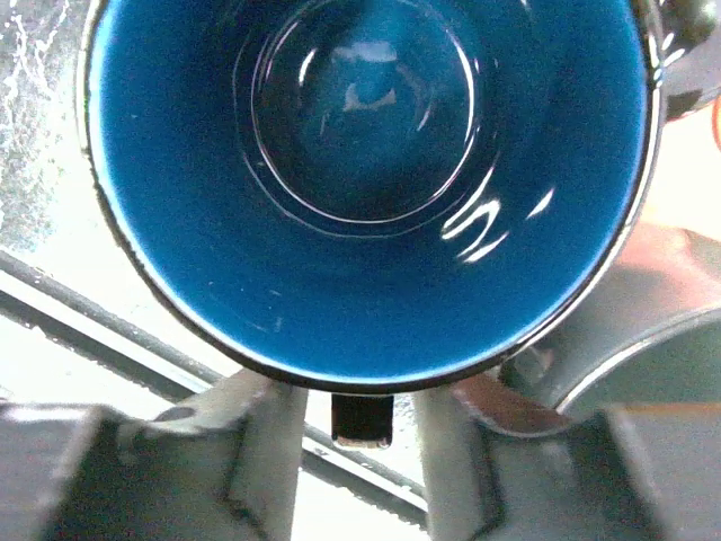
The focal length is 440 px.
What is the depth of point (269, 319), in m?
0.089
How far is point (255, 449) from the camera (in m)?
0.081
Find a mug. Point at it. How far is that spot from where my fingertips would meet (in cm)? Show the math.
Where the fingertips would meet: at (359, 333), depth ~ 14.9 cm
Mug: at (372, 194), depth ~ 14.9 cm
Ahead = object depth - fingertip depth = 14.9 - 14.9 = 0.0 cm
Right of the fingertips ~ 0.4 cm
Down from the fingertips ~ -4.7 cm
Total distance = sqrt(ahead**2 + right**2 + down**2) = sqrt(0.0**2 + 0.4**2 + (-4.7)**2) = 4.7 cm
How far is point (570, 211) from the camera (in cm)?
8.7
